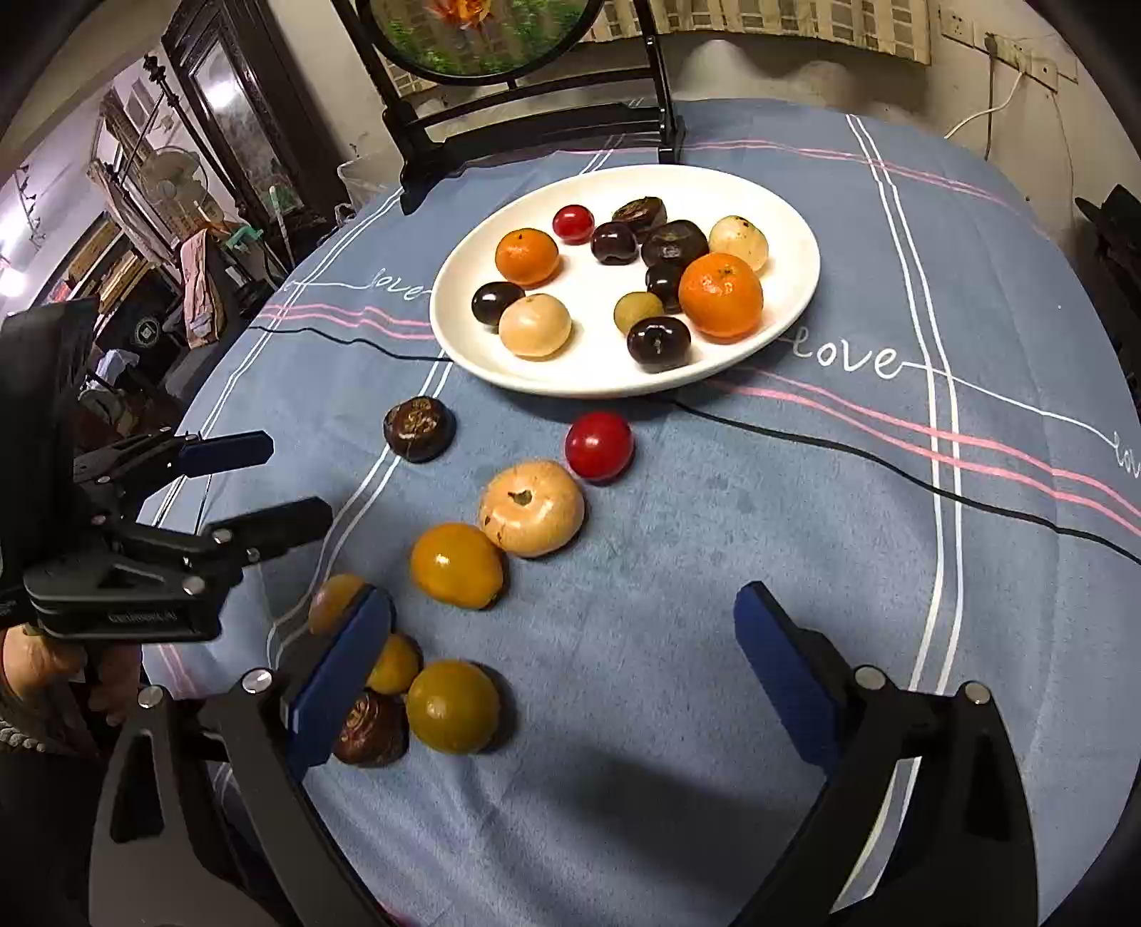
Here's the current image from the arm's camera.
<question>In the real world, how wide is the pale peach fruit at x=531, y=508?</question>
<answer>4.6 cm</answer>
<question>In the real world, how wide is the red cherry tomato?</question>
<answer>3.3 cm</answer>
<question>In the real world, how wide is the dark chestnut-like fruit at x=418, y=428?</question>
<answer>4.1 cm</answer>
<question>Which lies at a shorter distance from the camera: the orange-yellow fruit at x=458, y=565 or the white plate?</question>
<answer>The orange-yellow fruit</answer>
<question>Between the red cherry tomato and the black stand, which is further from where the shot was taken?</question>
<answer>The black stand</answer>
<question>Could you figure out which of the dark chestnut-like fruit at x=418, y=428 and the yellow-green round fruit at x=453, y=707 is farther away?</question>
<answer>The dark chestnut-like fruit</answer>
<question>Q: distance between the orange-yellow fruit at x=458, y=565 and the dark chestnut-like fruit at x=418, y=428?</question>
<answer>9.7 cm</answer>
